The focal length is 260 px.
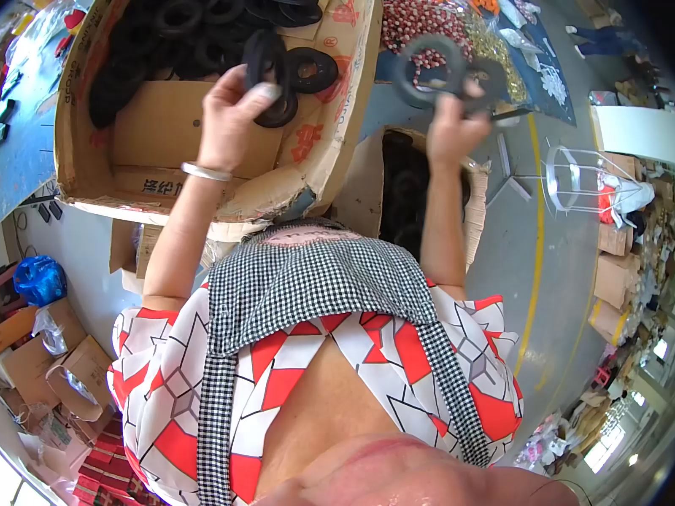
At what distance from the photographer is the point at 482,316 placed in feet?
0.905

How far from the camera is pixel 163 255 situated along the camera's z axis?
27.1cm

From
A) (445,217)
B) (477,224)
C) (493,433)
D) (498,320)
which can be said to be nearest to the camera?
(493,433)

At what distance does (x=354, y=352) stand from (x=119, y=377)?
21.7 cm

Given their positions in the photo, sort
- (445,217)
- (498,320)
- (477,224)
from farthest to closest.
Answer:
(477,224) → (445,217) → (498,320)

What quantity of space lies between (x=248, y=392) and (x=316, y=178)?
0.349m

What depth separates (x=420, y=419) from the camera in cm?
15.5

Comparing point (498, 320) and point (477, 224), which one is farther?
point (477, 224)

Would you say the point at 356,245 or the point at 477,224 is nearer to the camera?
the point at 356,245

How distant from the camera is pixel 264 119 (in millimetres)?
488

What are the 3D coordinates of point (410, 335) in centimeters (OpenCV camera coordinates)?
(6.1, 6.6, 20.1)

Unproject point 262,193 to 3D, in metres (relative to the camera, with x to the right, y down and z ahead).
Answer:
(-0.133, -0.109, 0.452)

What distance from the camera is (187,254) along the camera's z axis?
27.8 centimetres

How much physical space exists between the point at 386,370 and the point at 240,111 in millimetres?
269

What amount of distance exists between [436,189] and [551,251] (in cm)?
223.9

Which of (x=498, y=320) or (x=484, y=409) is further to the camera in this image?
(x=498, y=320)

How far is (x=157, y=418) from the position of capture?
121 millimetres

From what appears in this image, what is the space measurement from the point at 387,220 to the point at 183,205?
631 millimetres

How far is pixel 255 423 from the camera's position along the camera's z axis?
5.39 inches

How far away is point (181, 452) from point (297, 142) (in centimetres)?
61.9

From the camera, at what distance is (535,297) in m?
1.778

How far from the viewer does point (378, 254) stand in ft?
0.850

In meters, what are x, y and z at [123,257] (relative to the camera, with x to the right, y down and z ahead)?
(-1.012, 0.004, 0.939)
